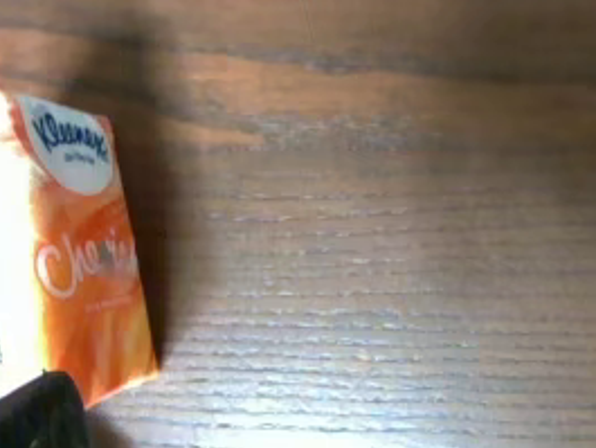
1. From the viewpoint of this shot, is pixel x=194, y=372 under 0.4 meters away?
yes
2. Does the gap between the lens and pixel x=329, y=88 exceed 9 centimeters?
yes
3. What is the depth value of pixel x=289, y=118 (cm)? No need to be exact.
around 20 centimeters
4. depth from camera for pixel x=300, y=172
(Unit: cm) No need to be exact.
around 20 centimeters
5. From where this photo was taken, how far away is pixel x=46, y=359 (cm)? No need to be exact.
around 17 centimeters
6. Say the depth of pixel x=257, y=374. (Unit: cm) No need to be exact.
around 21 centimeters
